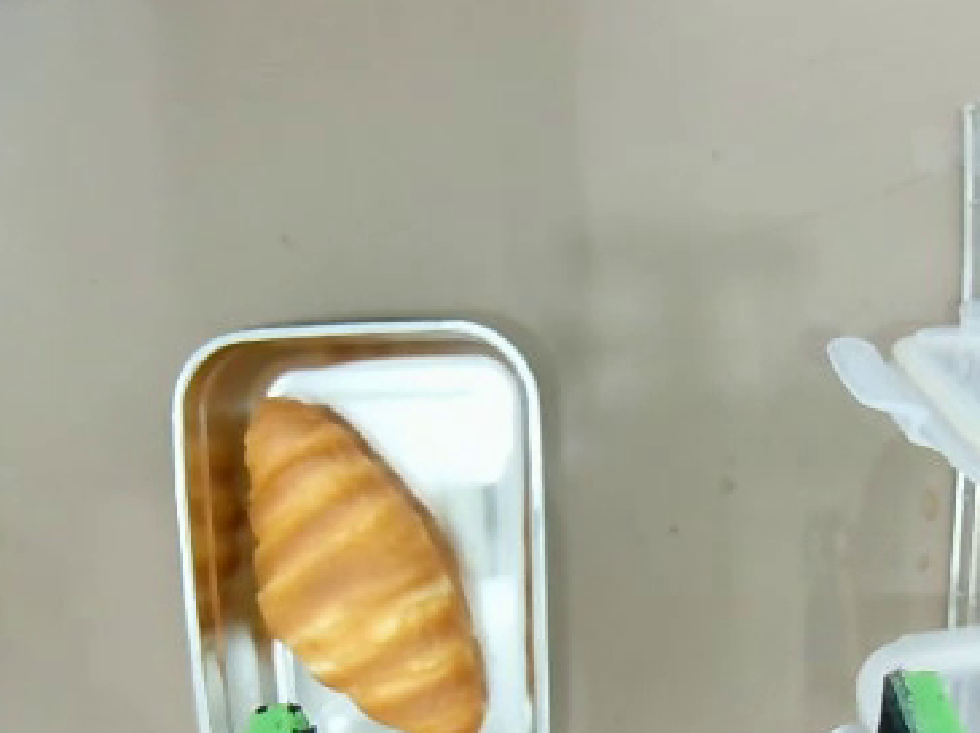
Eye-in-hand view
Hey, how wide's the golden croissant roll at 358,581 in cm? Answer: 7.0 centimetres
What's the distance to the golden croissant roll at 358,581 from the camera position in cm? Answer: 32.9 centimetres
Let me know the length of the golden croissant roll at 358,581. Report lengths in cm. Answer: 12.7 centimetres
